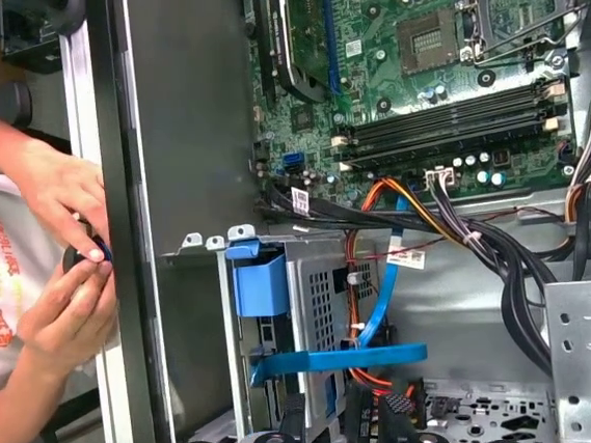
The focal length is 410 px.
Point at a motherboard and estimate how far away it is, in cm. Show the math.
Pixel: (408, 90)
Opposite edges: (253, 102), (570, 102)
Size in the image = 570 - 253 = 317 px
Actual size ≈ 24.8 cm
Distance = focal length · actual size / size in the image = 410 · 24.8 / 317 = 32.1 cm
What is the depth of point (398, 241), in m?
0.28
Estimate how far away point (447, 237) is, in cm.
25.3
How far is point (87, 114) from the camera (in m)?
0.50
